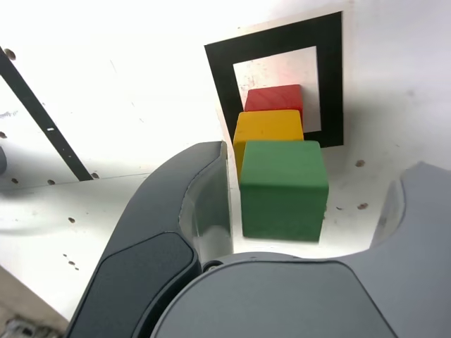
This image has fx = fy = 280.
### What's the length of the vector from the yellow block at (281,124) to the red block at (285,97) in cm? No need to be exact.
around 4 centimeters

